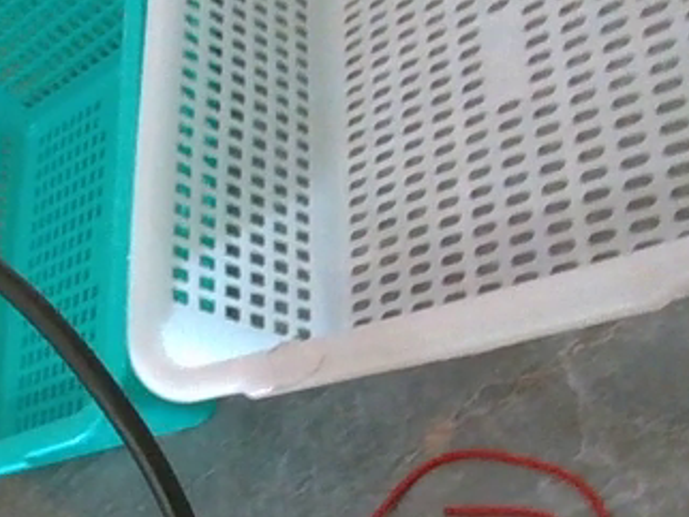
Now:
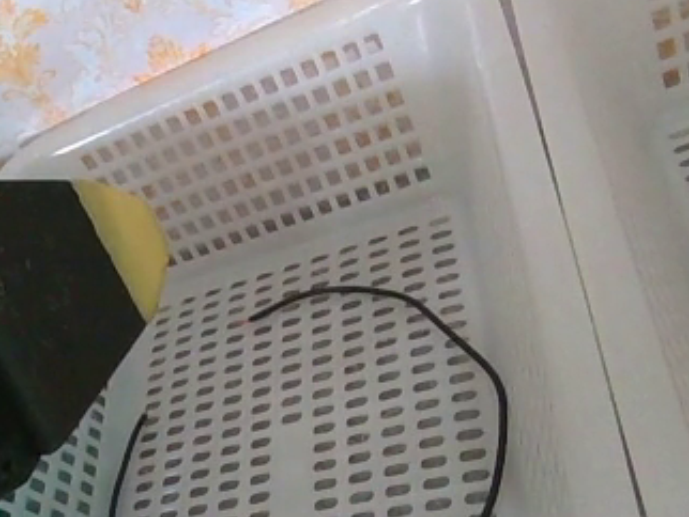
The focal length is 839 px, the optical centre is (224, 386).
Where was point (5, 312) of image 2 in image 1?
out of view
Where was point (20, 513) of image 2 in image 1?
[250, 131]
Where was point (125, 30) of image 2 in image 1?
out of view
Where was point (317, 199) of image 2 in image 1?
out of view
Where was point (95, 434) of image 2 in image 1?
[302, 64]
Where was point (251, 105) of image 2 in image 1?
out of view
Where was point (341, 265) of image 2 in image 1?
out of view
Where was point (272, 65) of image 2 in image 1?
out of view
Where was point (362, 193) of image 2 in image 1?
out of view
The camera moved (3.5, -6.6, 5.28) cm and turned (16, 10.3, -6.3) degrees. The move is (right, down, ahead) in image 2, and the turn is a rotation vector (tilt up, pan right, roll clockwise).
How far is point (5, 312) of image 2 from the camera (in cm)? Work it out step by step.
Same point in image 1: out of view, so can't triangulate
Depth by eye: about 17.1 cm
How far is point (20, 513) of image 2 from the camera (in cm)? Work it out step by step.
Same point in image 1: (250, 131)
Lens distortion: small
Without the rotation = (250, 131) rotated by (-16, -10.3, 6.3) degrees = (114, 368)
Parallax in y = 368 - 513 = -145 px
Pixels from centre = 368 - 386 = -18 px
Depth = (focal length * move down - pixels from centre * move ahead) / parallax = (839 * (-6.6) - (-18) * 5.28) / (-145) = (-5537.4 - (-95.04)) / (-145) = -5442.36 / (-145) = 37.5 cm
